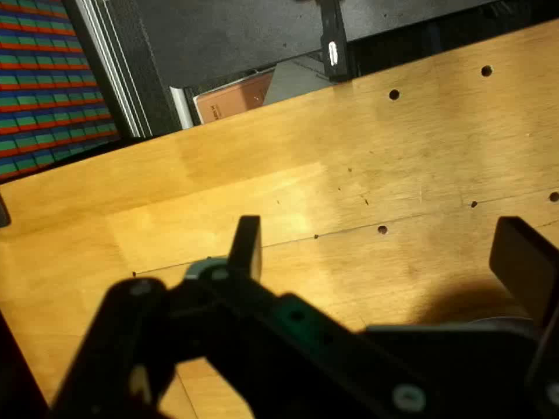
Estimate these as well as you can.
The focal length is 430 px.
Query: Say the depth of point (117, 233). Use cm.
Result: Roughly 53.0 centimetres.
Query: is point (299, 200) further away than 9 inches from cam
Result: Yep.
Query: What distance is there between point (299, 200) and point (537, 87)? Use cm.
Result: 24.7 centimetres
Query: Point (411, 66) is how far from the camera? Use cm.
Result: It's 39.4 centimetres away.
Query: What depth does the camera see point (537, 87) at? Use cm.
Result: About 37.0 centimetres.
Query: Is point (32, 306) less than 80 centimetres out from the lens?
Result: Yep.
